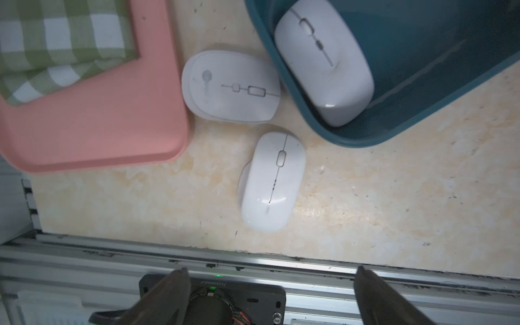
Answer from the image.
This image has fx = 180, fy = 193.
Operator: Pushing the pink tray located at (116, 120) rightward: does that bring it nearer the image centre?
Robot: yes
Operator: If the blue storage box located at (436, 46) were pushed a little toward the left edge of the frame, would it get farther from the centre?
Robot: no
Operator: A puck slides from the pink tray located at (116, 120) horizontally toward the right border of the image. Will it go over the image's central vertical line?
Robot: yes
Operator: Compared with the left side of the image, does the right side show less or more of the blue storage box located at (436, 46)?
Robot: more
